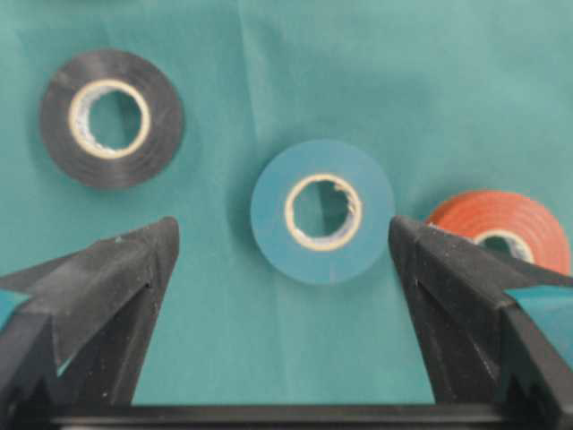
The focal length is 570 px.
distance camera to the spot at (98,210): 295mm
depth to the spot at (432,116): 299mm
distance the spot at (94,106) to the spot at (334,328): 168mm
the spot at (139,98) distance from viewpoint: 274mm
